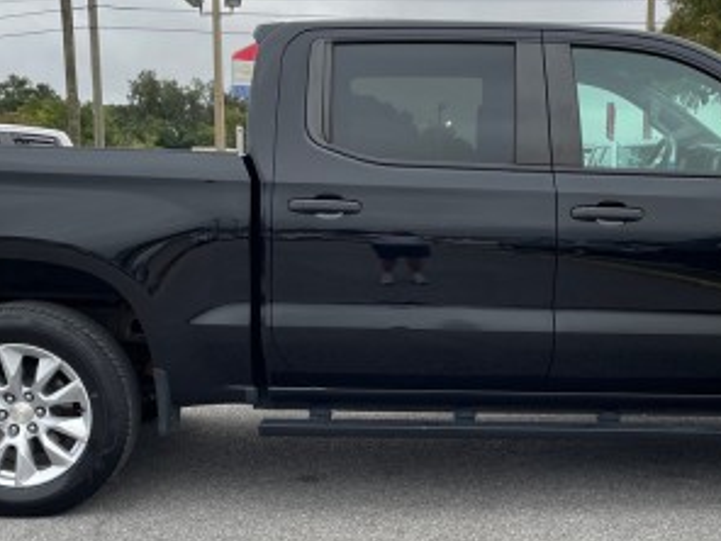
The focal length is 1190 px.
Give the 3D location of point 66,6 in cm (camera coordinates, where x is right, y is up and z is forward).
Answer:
(-658, 593, 2771)

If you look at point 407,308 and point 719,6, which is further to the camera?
point 719,6

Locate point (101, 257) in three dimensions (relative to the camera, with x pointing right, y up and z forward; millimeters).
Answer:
(-995, 48, 4670)

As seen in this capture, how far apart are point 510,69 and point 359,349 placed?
1.27m

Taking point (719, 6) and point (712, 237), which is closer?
point (712, 237)

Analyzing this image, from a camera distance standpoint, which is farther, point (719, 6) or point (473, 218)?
point (719, 6)

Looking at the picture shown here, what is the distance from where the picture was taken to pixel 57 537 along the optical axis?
14.9ft

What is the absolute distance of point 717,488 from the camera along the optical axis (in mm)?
5049

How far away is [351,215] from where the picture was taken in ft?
15.2

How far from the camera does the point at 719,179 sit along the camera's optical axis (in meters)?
4.61

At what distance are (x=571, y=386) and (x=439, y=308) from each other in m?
0.62

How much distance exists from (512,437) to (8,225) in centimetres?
211

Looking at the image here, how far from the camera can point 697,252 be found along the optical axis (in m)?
4.54

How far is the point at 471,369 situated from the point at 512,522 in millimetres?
626

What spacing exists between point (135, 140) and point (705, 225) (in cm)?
6802

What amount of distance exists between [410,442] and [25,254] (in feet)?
7.29

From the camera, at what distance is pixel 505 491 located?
5055mm

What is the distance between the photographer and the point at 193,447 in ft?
19.6

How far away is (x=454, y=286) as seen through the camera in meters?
4.61

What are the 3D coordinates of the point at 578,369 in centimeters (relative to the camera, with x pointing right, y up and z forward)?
(86, -39, 464)

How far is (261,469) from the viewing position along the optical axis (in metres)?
5.53
